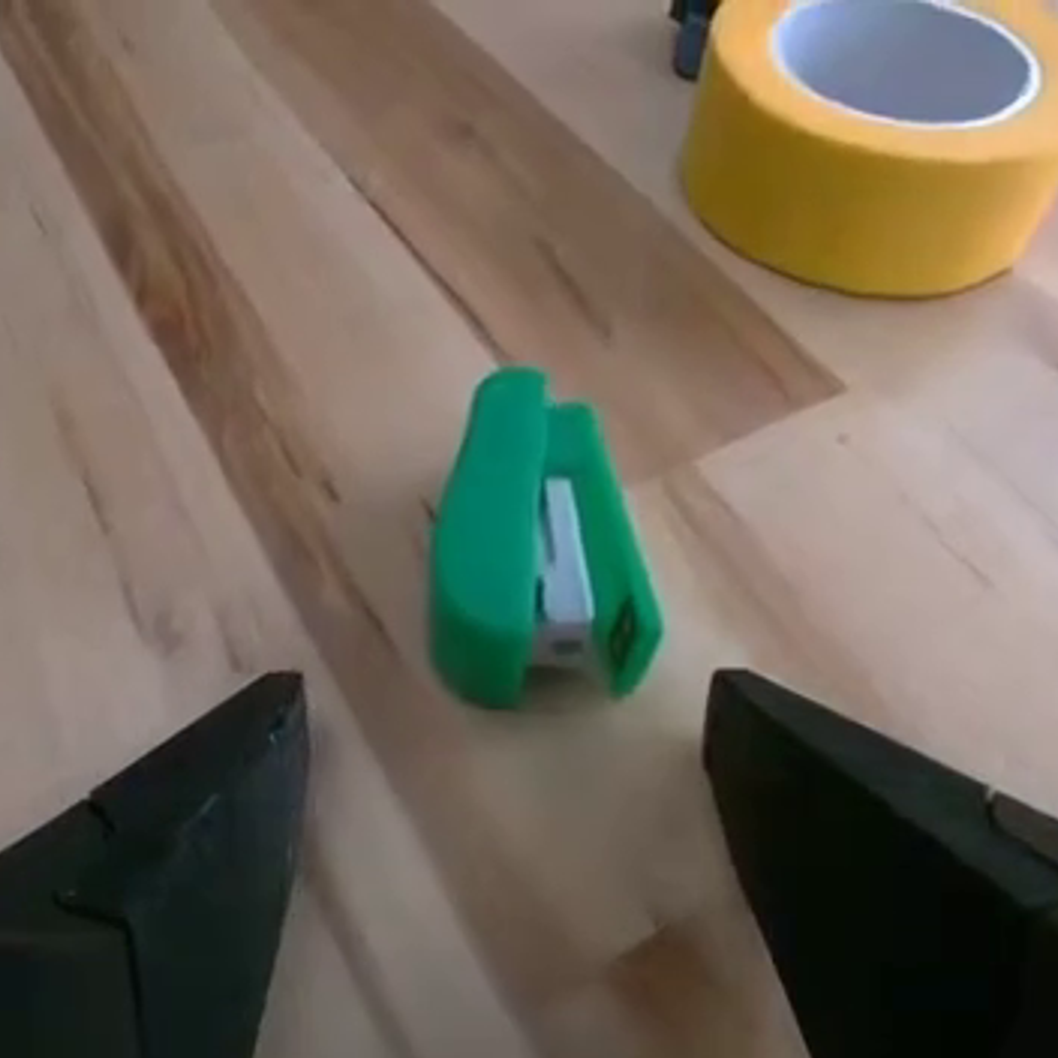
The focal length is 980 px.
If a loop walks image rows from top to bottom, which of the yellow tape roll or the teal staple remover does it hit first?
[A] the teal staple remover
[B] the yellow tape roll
[B]
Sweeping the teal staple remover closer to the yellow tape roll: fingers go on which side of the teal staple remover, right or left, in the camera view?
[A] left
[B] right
[A]
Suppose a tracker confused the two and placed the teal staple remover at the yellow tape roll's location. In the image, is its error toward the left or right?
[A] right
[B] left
[A]
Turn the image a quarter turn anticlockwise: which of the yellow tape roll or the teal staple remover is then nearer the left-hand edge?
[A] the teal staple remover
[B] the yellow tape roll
[B]
